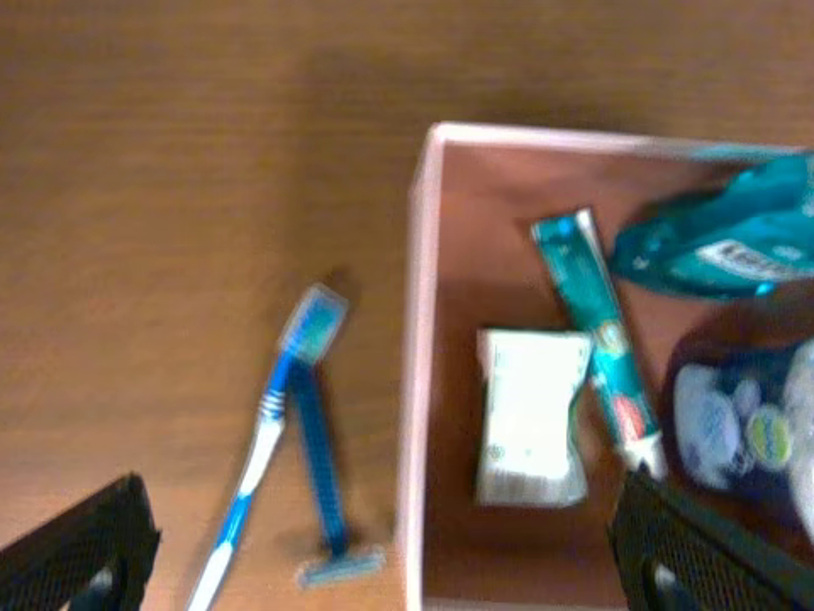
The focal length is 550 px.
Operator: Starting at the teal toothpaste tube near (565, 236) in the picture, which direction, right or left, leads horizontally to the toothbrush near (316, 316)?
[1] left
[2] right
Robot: 1
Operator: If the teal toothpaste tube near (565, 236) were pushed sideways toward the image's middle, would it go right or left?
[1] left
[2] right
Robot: 1
